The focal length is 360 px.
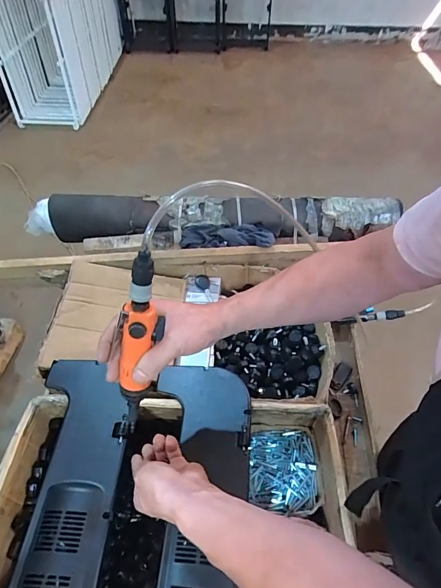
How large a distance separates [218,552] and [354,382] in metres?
0.580

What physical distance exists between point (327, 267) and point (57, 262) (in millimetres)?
632

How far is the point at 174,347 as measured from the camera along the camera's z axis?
426mm

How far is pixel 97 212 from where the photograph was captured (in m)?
0.944

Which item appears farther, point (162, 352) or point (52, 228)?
point (52, 228)

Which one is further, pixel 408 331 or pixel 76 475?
pixel 408 331

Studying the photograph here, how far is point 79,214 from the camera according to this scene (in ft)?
3.131

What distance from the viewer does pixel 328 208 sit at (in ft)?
3.028

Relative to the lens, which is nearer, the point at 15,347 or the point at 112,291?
the point at 112,291

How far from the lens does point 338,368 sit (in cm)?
89.1

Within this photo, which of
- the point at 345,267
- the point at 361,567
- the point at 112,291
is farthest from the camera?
the point at 112,291

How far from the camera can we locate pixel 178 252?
0.845 metres

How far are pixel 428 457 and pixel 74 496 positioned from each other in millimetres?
459

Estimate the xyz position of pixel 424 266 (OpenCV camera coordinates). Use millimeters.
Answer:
(215, -29, 385)

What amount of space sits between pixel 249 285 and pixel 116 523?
55.2 centimetres

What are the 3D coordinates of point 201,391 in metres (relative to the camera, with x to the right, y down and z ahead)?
(-0.032, 0.166, 0.622)

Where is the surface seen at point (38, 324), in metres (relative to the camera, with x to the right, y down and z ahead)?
(-0.858, 0.143, 1.725)

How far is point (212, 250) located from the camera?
0.851 m

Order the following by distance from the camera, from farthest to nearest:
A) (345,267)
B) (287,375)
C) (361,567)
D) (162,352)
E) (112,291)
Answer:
1. (112,291)
2. (287,375)
3. (345,267)
4. (162,352)
5. (361,567)

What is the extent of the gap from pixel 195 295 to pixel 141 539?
0.476 meters

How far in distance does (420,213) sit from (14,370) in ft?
5.477

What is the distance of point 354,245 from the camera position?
47.6 centimetres

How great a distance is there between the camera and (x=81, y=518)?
0.498 meters
